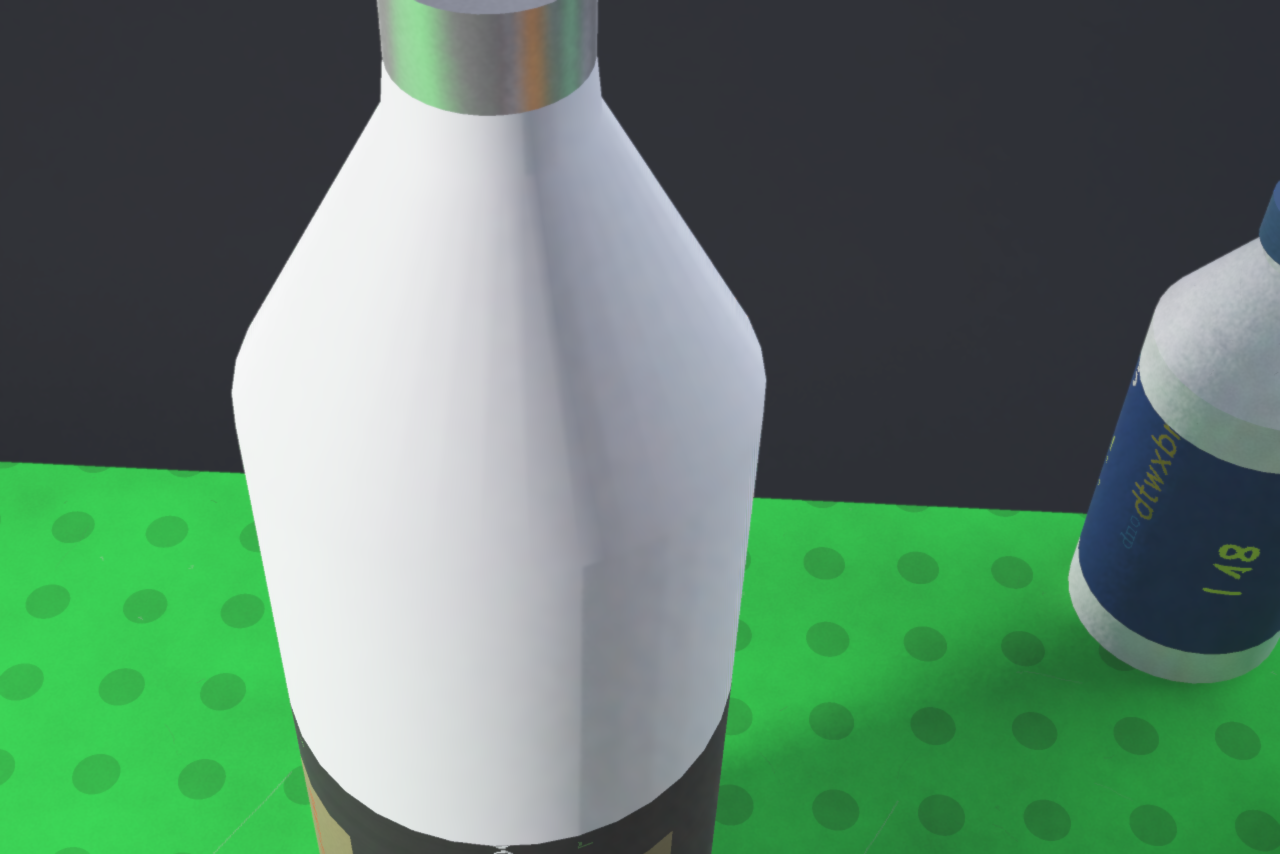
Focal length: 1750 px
- the surface at [284, 481] / the surface at [411, 318] distance (centimetres): 4
- measured depth of the surface at [1087, 466] (centimetres): 157
- the surface at [284, 481] distance to camera (centimetres): 27
- the surface at [1278, 609]–the surface at [1087, 466] distance (centimetres): 107
- the surface at [361, 609]/the surface at [811, 458] closer to camera: surface at [361, 609]
- the surface at [1085, 501] z-depth (centimetres): 154
- closer to viewer the surface at [1278, 609] vs the surface at [411, 318]: surface at [411, 318]
- range the surface at [811, 458] to the surface at [361, 609] (centimetres): 130
